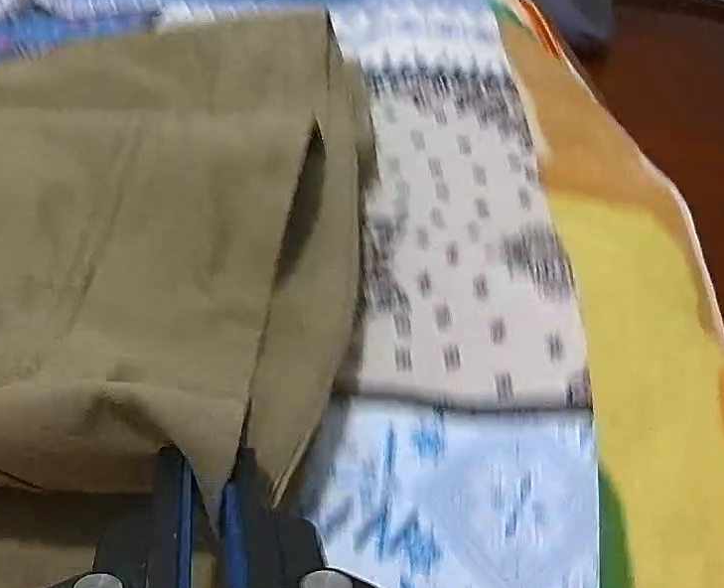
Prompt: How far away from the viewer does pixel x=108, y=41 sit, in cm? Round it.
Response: The depth is 31 centimetres.

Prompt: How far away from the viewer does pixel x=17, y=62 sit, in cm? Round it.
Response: The depth is 29 centimetres.

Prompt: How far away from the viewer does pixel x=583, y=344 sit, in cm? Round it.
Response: The depth is 22 centimetres.

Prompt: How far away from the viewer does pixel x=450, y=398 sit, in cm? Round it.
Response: The depth is 21 centimetres.

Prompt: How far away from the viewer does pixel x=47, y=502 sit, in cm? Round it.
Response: The depth is 14 centimetres.

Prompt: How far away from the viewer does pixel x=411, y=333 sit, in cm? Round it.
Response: The depth is 23 centimetres.

